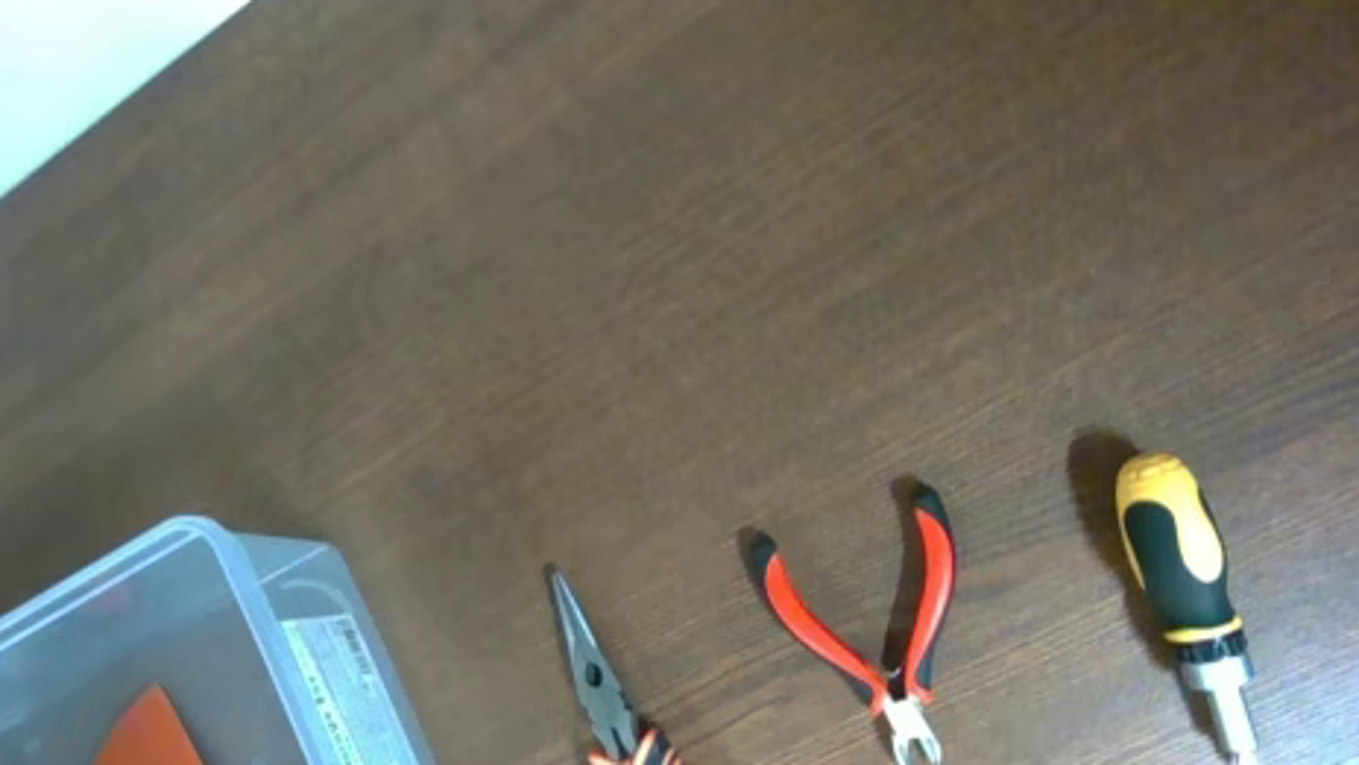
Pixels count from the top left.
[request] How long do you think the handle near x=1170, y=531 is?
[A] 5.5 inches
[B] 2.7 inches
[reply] B
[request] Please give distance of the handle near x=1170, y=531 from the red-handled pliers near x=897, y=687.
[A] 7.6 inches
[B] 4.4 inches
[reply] B
